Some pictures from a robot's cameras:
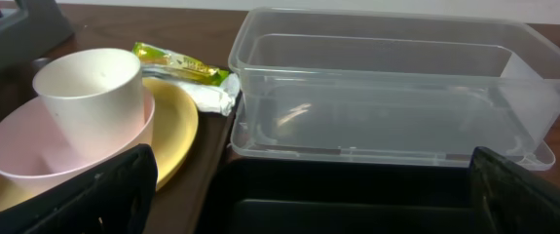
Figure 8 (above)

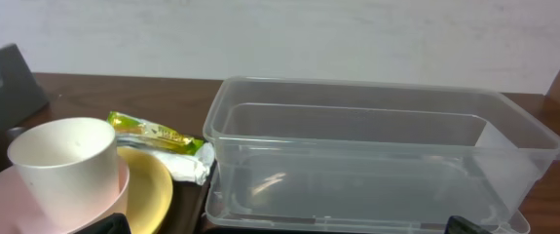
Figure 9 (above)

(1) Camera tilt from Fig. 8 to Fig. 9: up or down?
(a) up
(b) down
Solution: a
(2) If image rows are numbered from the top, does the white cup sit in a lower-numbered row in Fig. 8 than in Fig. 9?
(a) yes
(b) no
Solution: a
